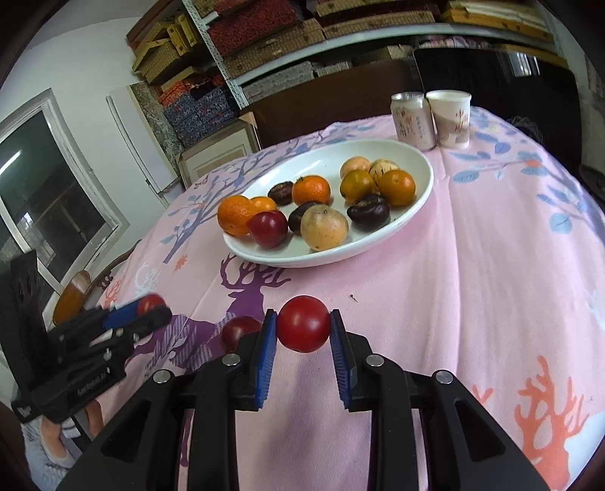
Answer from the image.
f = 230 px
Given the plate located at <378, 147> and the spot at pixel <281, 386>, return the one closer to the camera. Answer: The spot at pixel <281, 386>.
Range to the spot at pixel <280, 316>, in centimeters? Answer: About 11.3 cm.
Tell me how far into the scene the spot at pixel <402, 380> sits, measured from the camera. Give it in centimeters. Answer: About 6.5 cm.
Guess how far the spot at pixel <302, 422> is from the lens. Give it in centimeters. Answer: About 12.3 cm.
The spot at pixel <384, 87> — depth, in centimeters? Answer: About 79.7 cm.
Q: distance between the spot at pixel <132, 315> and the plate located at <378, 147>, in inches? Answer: About 14.2 in.
